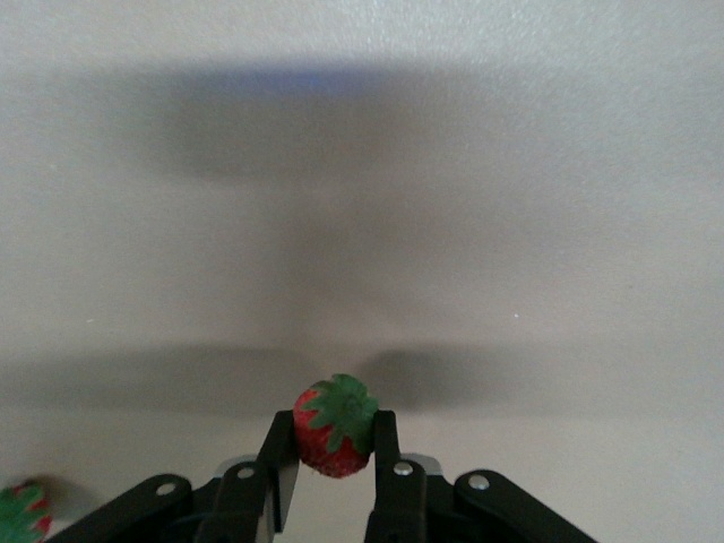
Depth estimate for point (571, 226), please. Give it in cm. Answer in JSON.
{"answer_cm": 15}

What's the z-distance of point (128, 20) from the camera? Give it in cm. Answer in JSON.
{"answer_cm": 12}

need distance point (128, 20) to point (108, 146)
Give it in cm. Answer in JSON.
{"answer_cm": 4}

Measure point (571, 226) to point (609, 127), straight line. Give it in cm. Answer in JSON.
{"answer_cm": 3}

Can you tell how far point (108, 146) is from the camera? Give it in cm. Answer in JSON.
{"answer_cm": 14}

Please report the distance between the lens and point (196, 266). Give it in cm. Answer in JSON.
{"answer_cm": 16}

